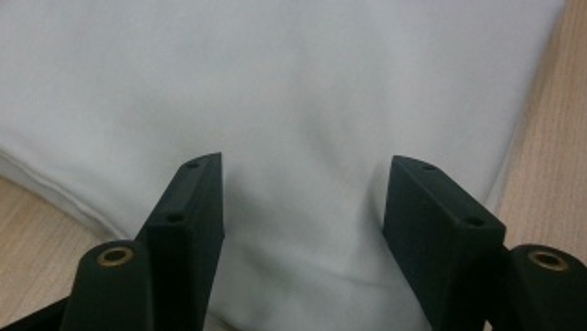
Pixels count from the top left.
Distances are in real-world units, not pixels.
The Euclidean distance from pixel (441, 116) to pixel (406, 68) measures 0.020 m.
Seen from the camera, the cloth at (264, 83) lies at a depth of 0.125 m.
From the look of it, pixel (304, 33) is 0.138 m from the camera.
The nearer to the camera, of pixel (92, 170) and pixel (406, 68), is pixel (92, 170).
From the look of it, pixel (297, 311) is 0.090 m from the camera.
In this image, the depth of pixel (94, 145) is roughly 0.109 m.
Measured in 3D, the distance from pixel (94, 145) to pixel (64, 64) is 0.038 m.
